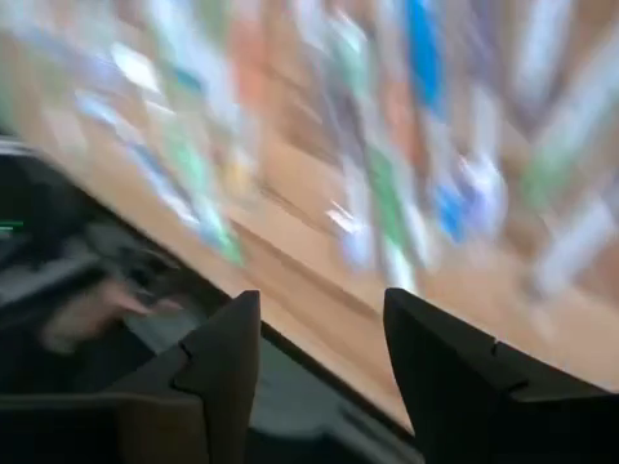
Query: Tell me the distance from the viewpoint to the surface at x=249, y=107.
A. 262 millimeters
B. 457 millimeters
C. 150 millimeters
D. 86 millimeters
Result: A.
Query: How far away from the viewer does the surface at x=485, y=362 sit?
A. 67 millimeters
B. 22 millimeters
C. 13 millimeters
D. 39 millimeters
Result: A.
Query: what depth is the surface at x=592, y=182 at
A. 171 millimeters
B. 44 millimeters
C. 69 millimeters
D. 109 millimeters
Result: A.
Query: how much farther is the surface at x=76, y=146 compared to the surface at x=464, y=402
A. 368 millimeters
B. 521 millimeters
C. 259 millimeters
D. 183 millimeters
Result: A.
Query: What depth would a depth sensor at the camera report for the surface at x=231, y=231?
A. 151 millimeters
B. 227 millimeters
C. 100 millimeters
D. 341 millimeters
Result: D.
